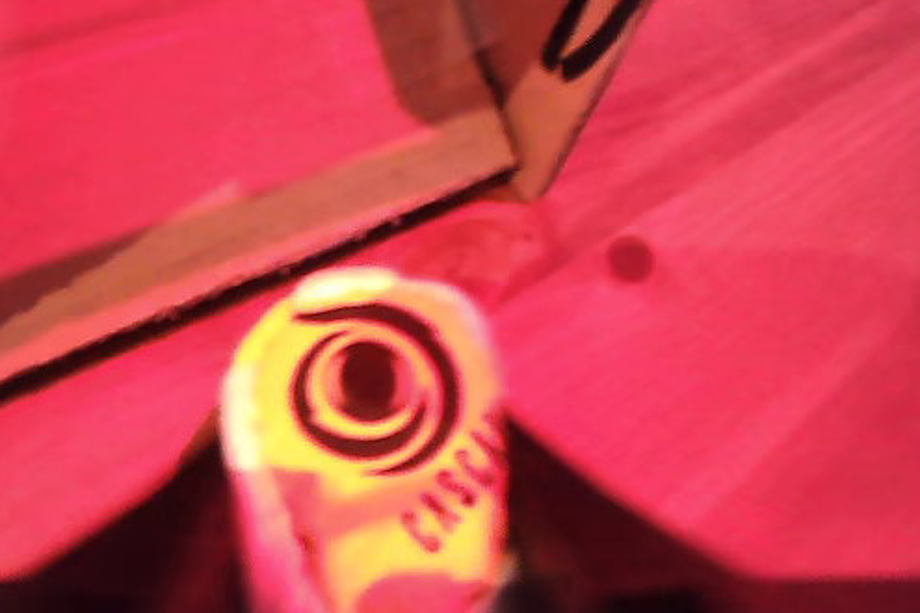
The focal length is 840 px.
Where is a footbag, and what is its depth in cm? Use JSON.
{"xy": [367, 470], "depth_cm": 9.3}
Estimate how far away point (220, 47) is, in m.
0.158
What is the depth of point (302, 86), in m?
0.162
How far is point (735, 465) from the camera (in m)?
0.156
